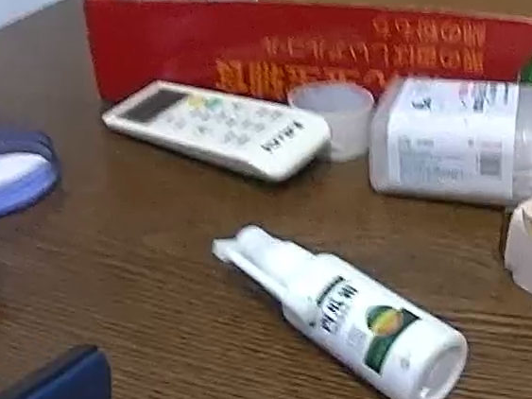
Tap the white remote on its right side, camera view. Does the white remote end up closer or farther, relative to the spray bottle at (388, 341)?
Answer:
farther
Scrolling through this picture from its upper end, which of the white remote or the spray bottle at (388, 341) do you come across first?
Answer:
the white remote
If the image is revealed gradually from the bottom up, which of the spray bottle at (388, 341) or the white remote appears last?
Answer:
the white remote
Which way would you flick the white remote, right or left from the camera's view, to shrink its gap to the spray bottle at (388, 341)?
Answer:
right
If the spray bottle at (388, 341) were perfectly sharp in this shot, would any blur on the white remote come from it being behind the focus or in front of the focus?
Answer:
behind the focus
